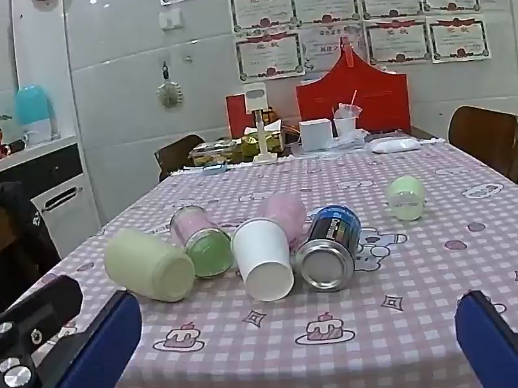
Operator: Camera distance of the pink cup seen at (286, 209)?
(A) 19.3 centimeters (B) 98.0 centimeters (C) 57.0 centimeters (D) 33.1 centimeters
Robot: C
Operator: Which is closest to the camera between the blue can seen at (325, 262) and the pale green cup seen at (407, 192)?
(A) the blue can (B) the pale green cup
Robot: A
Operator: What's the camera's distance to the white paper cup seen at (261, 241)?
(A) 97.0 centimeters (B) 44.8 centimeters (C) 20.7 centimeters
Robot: B
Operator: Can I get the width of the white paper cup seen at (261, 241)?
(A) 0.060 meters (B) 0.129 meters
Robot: A
